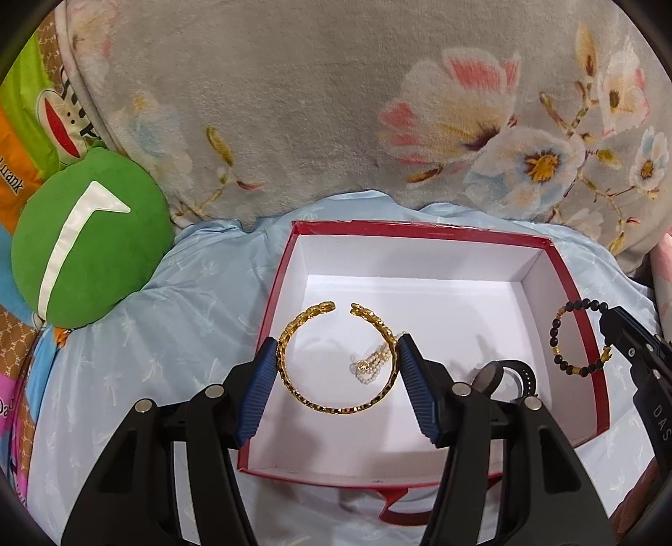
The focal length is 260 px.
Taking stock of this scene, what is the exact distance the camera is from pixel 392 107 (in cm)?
25.3

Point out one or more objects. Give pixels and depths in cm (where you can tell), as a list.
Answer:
- gold bangle (337, 357)
- green cushion (88, 240)
- bracelet (581, 337)
- small pearl chain (372, 363)
- red box (421, 228): 26.7 cm
- black watch (505, 376)

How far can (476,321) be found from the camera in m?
0.28

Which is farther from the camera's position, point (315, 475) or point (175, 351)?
point (175, 351)

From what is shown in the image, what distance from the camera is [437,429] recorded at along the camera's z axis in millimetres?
60

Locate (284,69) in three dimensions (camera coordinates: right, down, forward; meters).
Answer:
(-0.057, -0.227, 0.218)

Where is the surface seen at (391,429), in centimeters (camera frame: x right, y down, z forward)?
(5.4, 15.2, 21.4)

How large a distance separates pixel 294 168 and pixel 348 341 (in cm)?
24.3

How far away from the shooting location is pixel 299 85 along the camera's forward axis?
0.24 meters

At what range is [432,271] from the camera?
1.027ft

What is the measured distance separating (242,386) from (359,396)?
18.9 centimetres

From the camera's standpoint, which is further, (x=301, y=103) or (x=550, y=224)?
(x=550, y=224)

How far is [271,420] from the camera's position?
0.20m

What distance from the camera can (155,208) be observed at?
0.37 metres

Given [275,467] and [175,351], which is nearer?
[275,467]

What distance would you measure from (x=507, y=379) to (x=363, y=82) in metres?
0.37

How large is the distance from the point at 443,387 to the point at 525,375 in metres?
0.23

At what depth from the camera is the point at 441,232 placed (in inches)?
10.45
